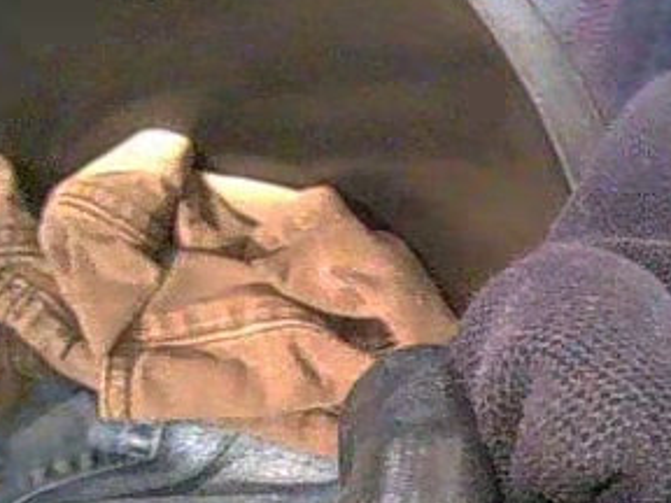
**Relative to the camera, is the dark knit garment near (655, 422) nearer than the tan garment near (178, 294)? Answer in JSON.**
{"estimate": true}

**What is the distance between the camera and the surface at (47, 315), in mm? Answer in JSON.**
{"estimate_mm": 320}

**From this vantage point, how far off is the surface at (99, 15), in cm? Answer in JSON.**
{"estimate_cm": 26.9}

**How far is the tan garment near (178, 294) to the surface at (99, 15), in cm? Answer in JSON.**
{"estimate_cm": 9.1}

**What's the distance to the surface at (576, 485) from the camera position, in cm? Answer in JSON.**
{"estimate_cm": 6.3}

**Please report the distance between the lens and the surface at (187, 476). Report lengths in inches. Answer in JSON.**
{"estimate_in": 11.4}

